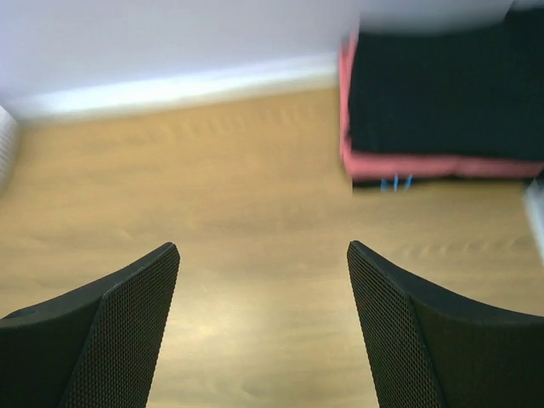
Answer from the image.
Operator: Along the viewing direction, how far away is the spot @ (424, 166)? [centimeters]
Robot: ~42.0 cm
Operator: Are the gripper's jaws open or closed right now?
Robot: They are open.
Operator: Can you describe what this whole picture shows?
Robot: Two dark, textured gripper fingers reach in from the bottom of the view over a light brown wood-look surface. Toward the top right lies a dark, flat item with pink along its edges, and a pale wall with a white strip runs along the back. The picture is rather blurry.
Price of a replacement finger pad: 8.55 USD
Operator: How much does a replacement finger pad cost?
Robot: A replacement finger pad costs 8.55 USD.
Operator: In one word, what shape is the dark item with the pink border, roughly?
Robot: Rectangular
